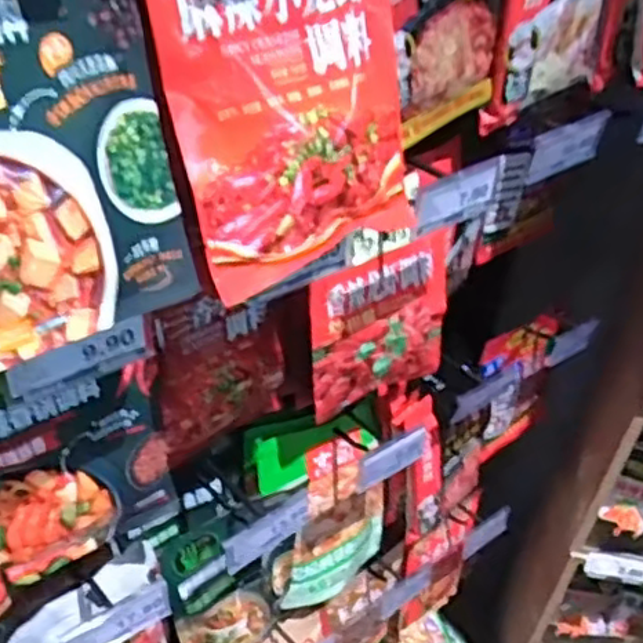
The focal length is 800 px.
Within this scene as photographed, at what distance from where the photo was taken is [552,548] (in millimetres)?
1272

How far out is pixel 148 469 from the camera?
2.152ft

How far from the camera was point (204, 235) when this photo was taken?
51.3cm

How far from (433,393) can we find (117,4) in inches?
25.10

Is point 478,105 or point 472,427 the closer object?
point 478,105

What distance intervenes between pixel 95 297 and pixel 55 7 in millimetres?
146

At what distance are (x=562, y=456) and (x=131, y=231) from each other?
108.5cm

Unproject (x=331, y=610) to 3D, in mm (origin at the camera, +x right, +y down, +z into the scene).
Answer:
(15, 433, 1158)

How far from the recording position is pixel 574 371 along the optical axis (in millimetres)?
1276

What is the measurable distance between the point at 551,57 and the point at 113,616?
621mm

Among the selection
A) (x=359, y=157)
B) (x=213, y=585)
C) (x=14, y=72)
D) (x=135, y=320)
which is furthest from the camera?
(x=213, y=585)

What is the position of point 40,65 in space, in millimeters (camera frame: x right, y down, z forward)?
(-141, -127, 414)

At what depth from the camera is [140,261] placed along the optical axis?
1.531ft

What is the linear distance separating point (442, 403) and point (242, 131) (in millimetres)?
550

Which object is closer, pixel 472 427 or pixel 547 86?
pixel 547 86

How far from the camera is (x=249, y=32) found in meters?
0.501

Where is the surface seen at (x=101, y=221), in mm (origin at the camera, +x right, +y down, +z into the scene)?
(-120, -53, 441)

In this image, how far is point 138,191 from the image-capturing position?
46.0 centimetres

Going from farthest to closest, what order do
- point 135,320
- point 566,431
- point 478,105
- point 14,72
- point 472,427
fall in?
point 566,431 → point 472,427 → point 478,105 → point 135,320 → point 14,72

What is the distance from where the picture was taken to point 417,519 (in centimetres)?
102.8

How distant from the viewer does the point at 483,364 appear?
1091mm

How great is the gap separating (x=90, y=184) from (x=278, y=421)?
0.488 meters

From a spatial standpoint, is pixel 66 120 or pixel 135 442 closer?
pixel 66 120
